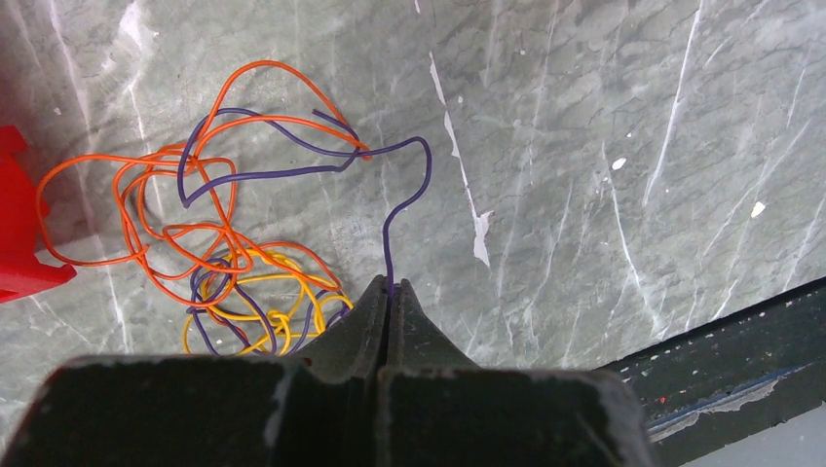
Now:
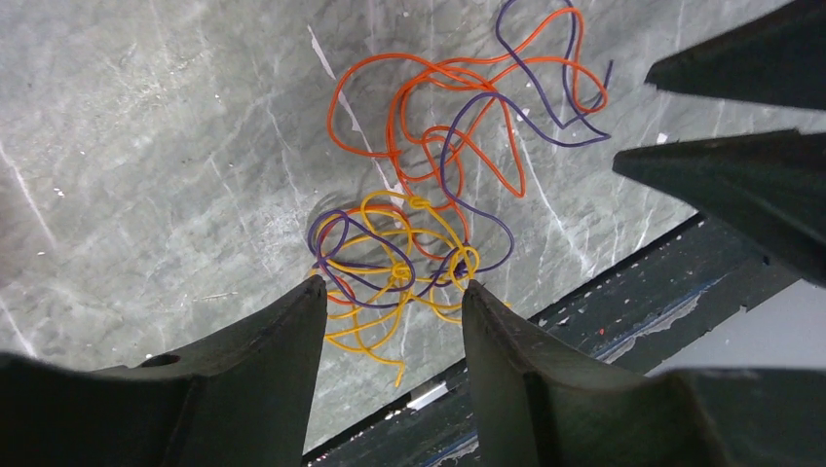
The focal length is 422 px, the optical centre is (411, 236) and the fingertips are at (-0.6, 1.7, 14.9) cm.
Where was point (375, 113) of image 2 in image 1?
[476, 142]
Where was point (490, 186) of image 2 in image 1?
[574, 230]
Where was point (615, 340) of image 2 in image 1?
[676, 411]
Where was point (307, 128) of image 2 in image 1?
[409, 148]
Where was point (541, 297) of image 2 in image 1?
[605, 351]
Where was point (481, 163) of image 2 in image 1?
[569, 206]
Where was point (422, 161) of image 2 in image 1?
[512, 195]
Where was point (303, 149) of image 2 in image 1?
[402, 166]
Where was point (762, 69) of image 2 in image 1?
out of view
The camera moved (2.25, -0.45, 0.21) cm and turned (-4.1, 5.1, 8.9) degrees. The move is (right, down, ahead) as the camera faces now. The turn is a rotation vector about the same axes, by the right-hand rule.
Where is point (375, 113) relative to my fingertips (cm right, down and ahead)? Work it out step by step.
Match in image 1: (476, 142)
Lens distortion: small
With the camera's turn undone = (476, 142) rotated by (4.1, -5.1, -8.9) degrees = (421, 105)
Disparity in x = 421 - 375 = 46 px
Pixels from centre = 421 - 411 = 10 px
Depth = (focal length × move right - pixels from centre × move ahead) / disparity = (422 × 2.25 - 10 × 0.21) / 46 = (949.5 - 2.1) / 46 = 947.4 / 46 = 20.6 cm
Right of the camera = (x - centre x) × depth / focal length = (375 - 411) × 20.6 / 422 = -1.8 cm
Down from the camera = (y - centre y) × depth / focal length = (113 - 236) × 20.6 / 422 = -6.0 cm
Offset = (right, down, depth) - fingertips = (-1.8, -6.0, 20.6) - (-0.6, 1.7, 14.9) = (-1.2, -7.7, 5.7) cm
Is that point where the fingertips would close? no
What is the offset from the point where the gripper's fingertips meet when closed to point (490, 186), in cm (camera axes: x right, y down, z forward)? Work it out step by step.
Match in image 1: (574, 230)
Lens distortion: small
With the camera's turn undone = (574, 230) rotated by (4.1, -5.1, -8.9) degrees = (528, 179)
Disparity in x = 528 - 490 = 38 px
Pixels from centre = 528 - 411 = 117 px
Depth = (focal length × move right - pixels from centre × move ahead) / disparity = (422 × 2.25 - 117 × 0.21) / 38 = (949.5 - 24.57) / 38 = 924.93 / 38 = 24.3 cm
Right of the camera = (x - centre x) × depth / focal length = (490 - 411) × 24.3 / 422 = 4.5 cm
Down from the camera = (y - centre y) × depth / focal length = (186 - 236) × 24.3 / 422 = -2.9 cm
Offset = (right, down, depth) - fingertips = (4.5, -2.9, 24.3) - (-0.6, 1.7, 14.9) = (5.1, -4.6, 9.4) cm
Is that point where the fingertips would close? no
